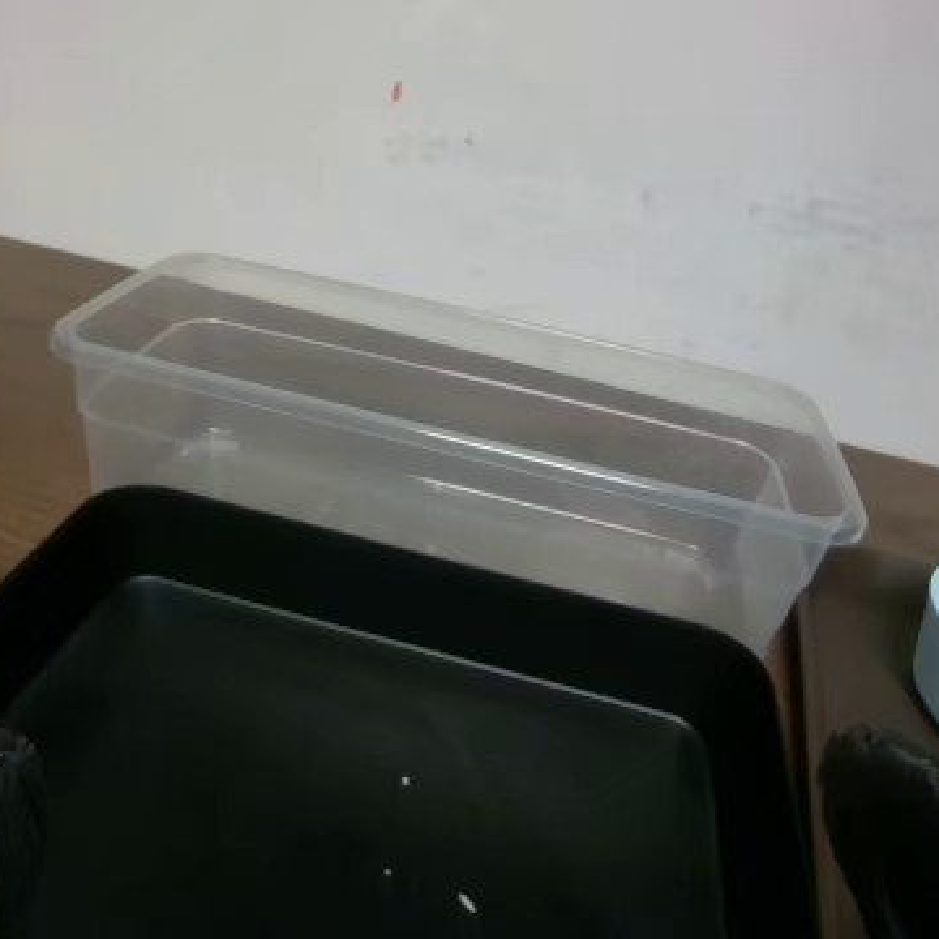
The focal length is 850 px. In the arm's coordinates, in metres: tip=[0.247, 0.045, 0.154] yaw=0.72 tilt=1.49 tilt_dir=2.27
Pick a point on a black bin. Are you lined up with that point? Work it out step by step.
Black bin: at (369, 705)
Going straight down, the gripper lands: below the image
Error right in the image ≈ 0.008 m
Error up in the image ≈ 0.167 m
Image right, in the arm's axes = (cos(yaw), sin(yaw)) = (cos(0.72), sin(0.72)) = (0.752, 0.659)
Image up, in the arm's axes = (-sin(yaw), cos(yaw)) = (-0.659, 0.752)
Move = error right × image right + error up × image up = 0.008 × (0.752, 0.659) + 0.167 × (-0.659, 0.752) = (-0.104, 0.131) m
New position = tip + move = (0.247, 0.045) + (-0.104, 0.131) = (0.143, 0.176) m
Length of the move = √((-0.104)² + 0.131²) = 0.167 m
Lined up (within 0.02 m)? 0.167 ≥ 0.02, so no
